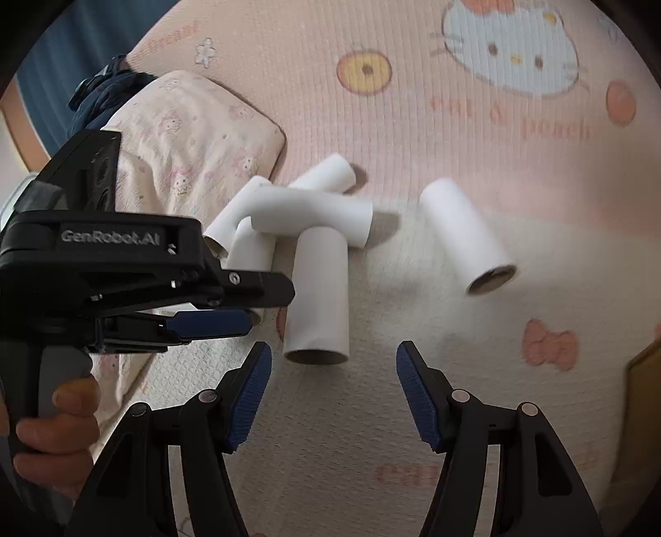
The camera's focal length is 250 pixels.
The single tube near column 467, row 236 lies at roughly 161 millimetres from the camera.
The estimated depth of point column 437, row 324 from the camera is 165 millimetres.
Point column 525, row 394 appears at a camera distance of 117 millimetres.
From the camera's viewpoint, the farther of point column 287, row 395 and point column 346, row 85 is point column 346, row 85.
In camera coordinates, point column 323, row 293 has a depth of 165 millimetres.
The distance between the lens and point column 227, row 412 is 68 millimetres.
